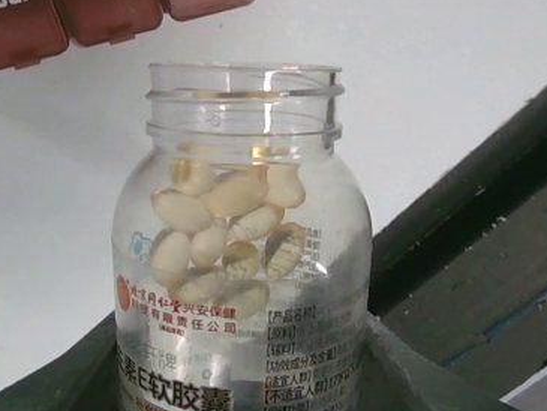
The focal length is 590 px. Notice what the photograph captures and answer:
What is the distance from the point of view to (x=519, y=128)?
25.7cm

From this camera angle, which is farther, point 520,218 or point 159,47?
point 520,218

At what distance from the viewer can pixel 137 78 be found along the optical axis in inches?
8.00

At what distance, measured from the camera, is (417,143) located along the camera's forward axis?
243 millimetres

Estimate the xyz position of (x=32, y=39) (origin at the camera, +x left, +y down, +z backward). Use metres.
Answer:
(0.069, -0.047, -0.167)

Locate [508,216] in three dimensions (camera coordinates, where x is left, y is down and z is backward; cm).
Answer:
(-11.0, 0.5, -27.7)

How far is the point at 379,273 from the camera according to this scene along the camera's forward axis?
29.1 cm

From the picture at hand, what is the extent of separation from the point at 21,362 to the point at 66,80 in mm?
140

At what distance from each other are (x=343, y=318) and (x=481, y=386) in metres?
0.27

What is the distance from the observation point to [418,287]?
291 millimetres

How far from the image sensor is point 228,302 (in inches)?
3.83

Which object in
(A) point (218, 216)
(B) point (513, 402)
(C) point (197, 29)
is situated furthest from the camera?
(B) point (513, 402)

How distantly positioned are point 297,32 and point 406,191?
0.290 ft

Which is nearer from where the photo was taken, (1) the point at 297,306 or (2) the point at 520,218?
(1) the point at 297,306

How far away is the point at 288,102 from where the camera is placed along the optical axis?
0.330 ft

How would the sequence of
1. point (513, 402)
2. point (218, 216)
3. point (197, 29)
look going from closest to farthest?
1. point (218, 216)
2. point (197, 29)
3. point (513, 402)

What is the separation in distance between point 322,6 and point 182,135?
12.2 centimetres

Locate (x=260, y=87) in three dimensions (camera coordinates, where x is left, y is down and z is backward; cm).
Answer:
(0.2, -2.0, -9.9)

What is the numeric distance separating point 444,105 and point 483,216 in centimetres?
6.9

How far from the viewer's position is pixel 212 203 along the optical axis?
98 millimetres

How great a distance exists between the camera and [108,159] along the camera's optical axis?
21.8 centimetres

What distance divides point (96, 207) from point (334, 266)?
0.483 ft
